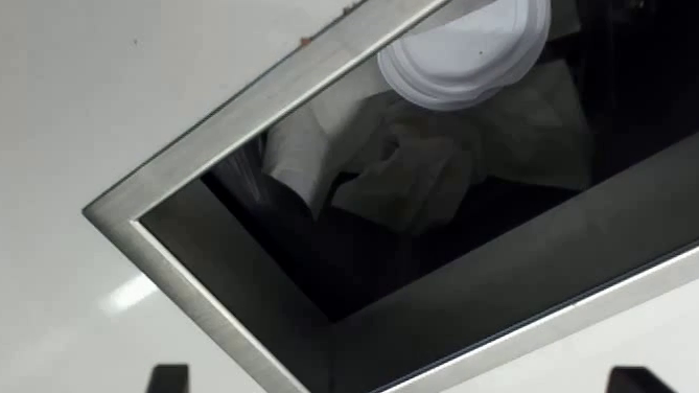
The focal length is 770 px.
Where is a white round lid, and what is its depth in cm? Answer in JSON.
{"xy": [464, 47], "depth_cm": 44.6}
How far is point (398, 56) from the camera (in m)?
0.46
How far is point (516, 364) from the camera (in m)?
0.39
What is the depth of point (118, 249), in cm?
35.7
